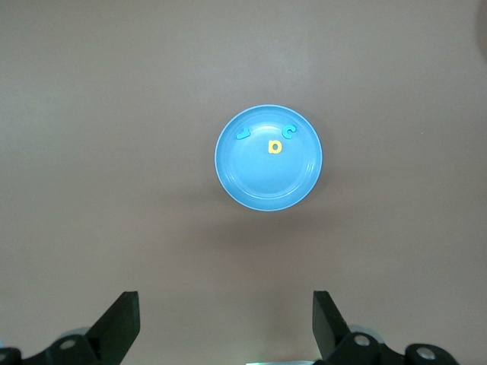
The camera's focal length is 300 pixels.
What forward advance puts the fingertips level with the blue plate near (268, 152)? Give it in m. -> About 0.404 metres.
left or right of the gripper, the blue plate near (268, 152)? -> Right.
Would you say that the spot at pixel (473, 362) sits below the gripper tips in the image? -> Yes.
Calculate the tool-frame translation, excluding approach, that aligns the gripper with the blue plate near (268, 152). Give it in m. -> 0.052 metres right, then 0.090 metres up.
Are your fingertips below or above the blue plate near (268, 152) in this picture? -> Below.
